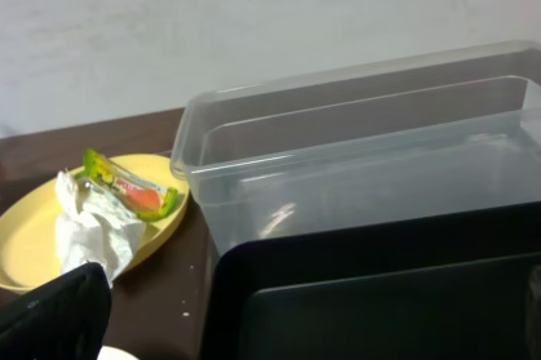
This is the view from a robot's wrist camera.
Query: Identify whether the yellow plate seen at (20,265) is left or right of the gripper in the image.
Result: left
Query: sideways offset the white napkin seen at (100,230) vs gripper
I need it in cm. A rough figure will do. Spell it out.
Result: eighteen centimetres to the left
Query: what's the forward distance to the white napkin from the fingertips along the gripper's axis
I need it in cm. A rough figure will do. Spell it out.
Result: twenty-two centimetres
